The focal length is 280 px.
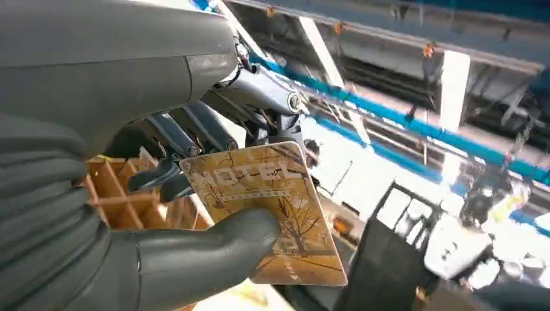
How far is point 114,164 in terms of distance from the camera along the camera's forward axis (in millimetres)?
354

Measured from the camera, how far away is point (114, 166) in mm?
354
